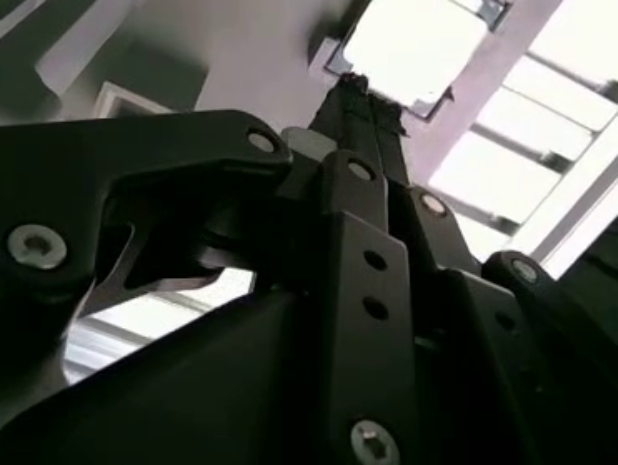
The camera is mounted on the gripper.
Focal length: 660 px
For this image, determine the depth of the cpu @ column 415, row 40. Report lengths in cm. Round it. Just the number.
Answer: 24
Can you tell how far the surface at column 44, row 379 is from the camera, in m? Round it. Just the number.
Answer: 0.07
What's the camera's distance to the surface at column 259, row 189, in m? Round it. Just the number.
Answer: 0.11
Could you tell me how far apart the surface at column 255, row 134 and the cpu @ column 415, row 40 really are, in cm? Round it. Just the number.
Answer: 14
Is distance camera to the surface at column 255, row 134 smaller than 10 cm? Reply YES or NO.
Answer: NO
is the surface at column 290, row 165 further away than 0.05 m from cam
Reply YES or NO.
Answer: YES
